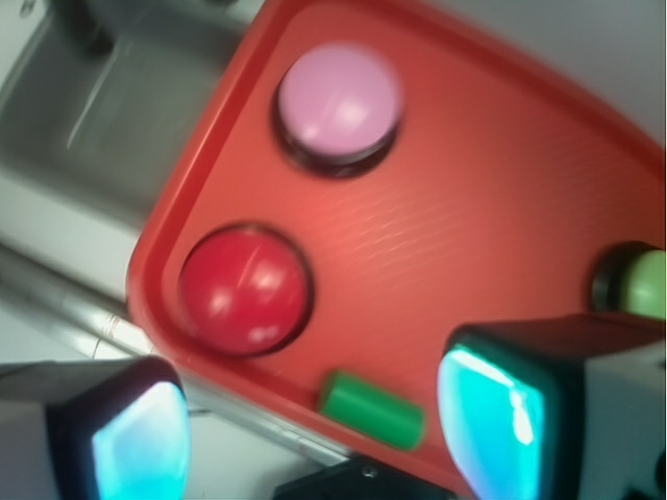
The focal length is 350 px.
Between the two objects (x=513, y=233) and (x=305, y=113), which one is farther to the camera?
(x=513, y=233)

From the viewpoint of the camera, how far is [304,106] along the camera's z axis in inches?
7.89

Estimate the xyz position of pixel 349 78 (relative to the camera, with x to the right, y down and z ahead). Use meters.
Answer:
(0.020, -0.105, 0.202)

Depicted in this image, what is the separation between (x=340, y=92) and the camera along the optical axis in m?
0.201

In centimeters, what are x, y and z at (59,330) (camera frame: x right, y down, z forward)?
(-15.9, 4.7, 20.3)

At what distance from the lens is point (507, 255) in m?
0.232

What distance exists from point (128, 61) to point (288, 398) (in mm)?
255

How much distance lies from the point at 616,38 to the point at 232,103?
1.029 feet

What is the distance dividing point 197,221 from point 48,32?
0.195 m

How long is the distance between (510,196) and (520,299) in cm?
7.2

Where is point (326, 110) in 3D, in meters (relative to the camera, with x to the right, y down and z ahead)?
(0.006, -0.084, 0.200)

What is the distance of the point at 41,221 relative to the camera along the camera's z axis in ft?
0.736

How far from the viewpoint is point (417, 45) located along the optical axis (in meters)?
0.239

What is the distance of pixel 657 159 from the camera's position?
241 millimetres

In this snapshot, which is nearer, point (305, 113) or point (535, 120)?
point (305, 113)

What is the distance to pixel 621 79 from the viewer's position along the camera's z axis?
243mm

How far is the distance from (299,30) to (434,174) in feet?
0.456

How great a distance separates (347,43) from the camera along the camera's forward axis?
0.776 ft

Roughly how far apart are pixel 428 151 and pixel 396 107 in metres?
0.046

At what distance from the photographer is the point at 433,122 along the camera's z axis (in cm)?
23.5
